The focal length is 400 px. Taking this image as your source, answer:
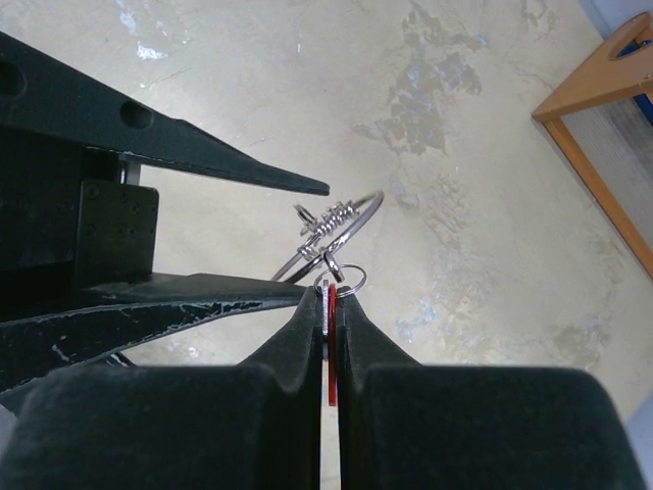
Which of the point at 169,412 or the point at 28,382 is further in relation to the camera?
the point at 28,382

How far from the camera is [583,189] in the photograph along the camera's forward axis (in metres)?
0.535

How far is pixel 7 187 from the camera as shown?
0.111 metres

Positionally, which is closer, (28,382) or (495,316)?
(28,382)

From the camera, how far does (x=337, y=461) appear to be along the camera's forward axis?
0.497 m

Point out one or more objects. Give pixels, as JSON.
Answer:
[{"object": "red-tagged key", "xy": [332, 348]}]

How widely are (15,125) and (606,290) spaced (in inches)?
25.85

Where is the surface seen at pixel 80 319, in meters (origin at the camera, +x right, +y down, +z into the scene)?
(-0.076, 0.021, 0.119)

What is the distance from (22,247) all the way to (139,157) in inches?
1.70

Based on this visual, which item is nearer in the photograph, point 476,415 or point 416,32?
point 476,415

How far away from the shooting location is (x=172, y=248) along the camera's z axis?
0.442 m

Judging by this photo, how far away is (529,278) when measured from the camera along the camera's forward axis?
53.1 centimetres

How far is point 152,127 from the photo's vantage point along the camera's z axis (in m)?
0.125

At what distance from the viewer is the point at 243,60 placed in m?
0.439

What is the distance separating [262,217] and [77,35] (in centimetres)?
26.4

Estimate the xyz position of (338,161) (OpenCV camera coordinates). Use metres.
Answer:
(0.006, -0.103, 0.469)

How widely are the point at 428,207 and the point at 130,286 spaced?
403 mm

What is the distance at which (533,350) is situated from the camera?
54.1cm
